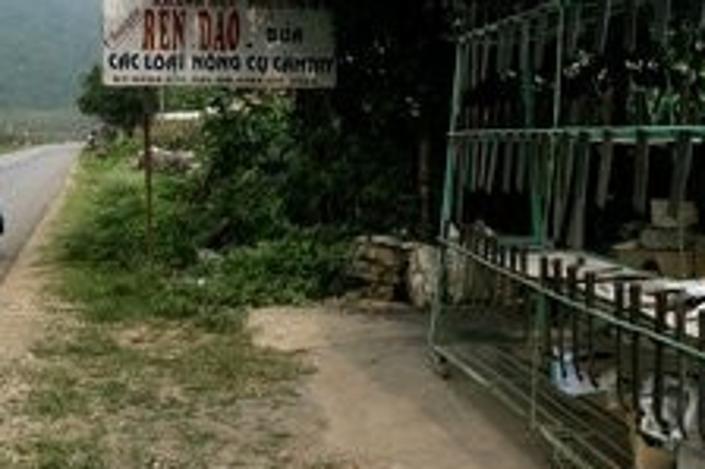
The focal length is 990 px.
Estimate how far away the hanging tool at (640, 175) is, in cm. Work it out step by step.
Edges: (642, 132), (639, 217)
Physical span across the line of sight ≈ 36.6 cm
Apparent span = √((642 − 639)² + (217 − 132)²) = 85 px
Depth = focal length × physical span ÷ apparent span = 990 × 36.6 ÷ 85 = 426.3 cm
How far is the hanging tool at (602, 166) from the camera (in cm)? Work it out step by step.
Edges: (607, 132), (601, 209)
Physical span across the line of sight ≈ 35.2 cm
Apparent span = √((607 − 601)² + (209 − 132)²) = 77 px
Depth = focal length × physical span ÷ apparent span = 990 × 35.2 ÷ 77 = 452.6 cm
